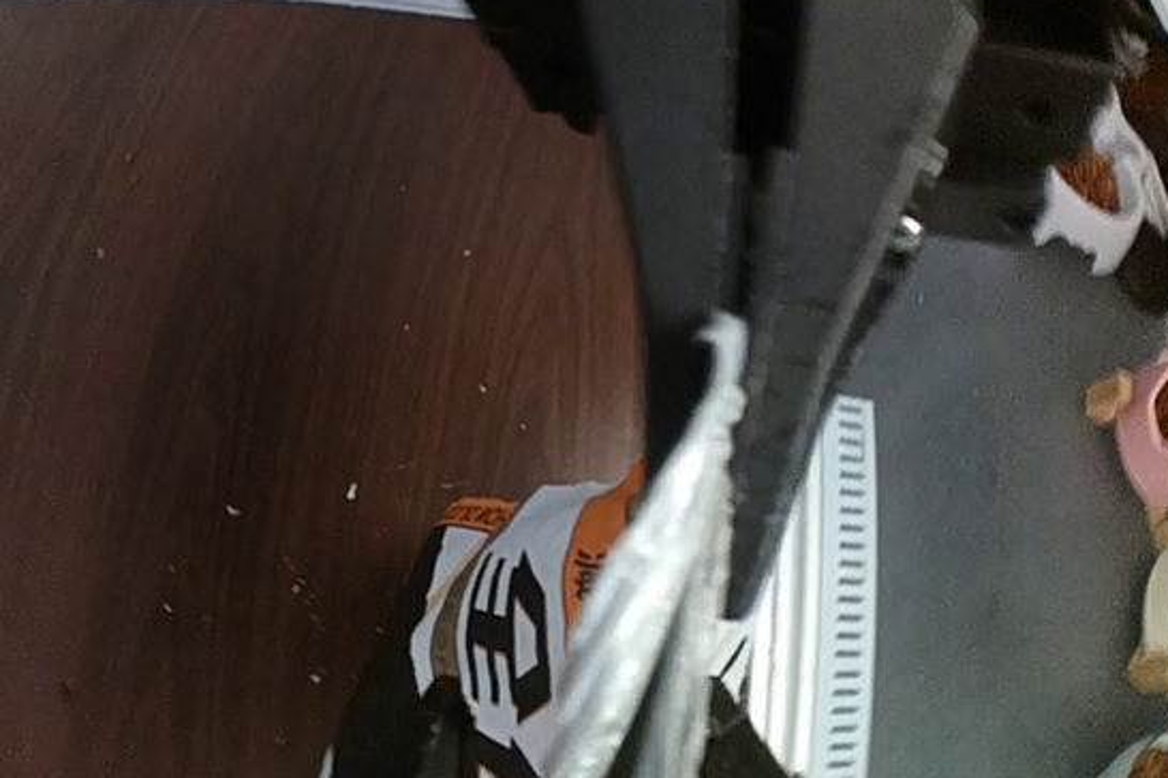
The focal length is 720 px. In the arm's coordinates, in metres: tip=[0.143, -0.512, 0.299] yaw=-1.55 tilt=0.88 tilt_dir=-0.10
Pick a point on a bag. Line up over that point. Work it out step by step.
Bag: at (508, 661)
Spot straight below the gripper: (574, 712)
Offset right in the image: about -0.006 m
Offset up in the image: about 0.007 m
Image right, in the arm's axes = (cos(yaw), sin(yaw)) = (cos(-1.55), sin(-1.55)) = (0.021, -1.000)
Image up, in the arm's axes = (-sin(yaw), cos(yaw)) = (1.000, 0.021)
Move = offset right * image right + offset up * image up = -0.006 * (0.021, -1.000) + 0.007 * (1.000, 0.021) = (0.007, 0.006) m
Goal = tip + move = (0.143, -0.512) + (0.007, 0.006) = (0.150, -0.506) m
Distance to move = sqrt(0.007^2 + 0.006^2) = 0.009 m
Lined up before the move (within 0.02 m)? 0.009 < 0.02, so yes
